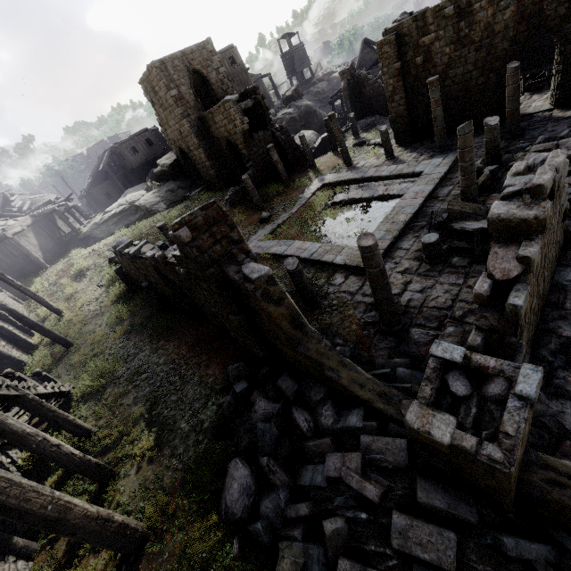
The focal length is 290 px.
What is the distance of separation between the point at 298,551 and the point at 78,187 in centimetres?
8924

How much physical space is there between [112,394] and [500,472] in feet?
40.9

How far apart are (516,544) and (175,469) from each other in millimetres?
7457

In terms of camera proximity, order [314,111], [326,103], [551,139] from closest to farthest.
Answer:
[551,139] < [314,111] < [326,103]

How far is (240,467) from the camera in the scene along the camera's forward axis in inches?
260

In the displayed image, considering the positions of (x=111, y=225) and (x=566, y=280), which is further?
(x=111, y=225)

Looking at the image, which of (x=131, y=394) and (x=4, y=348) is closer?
(x=131, y=394)

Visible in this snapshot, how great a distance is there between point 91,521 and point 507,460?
24.6ft

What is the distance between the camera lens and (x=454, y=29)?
15.8 metres

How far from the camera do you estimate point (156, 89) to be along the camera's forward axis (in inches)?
946

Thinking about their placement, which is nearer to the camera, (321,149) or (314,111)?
(321,149)

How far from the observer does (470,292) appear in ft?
28.8

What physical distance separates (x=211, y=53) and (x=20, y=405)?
93.6ft

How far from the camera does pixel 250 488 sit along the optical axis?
20.8 ft

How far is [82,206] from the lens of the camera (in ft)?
153

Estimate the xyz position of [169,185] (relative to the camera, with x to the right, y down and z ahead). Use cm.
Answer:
(-1227, -1066, 3031)

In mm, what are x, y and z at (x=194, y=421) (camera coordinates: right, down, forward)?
(-2853, 4244, 8906)

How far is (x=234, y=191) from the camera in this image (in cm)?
2270

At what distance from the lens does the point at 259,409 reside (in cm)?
740

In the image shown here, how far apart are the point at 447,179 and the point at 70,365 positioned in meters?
21.1

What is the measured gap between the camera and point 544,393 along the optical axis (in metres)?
5.99

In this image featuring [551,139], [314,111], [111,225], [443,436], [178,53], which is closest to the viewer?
[443,436]

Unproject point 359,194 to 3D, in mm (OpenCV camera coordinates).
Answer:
(4745, -5896, 18406)
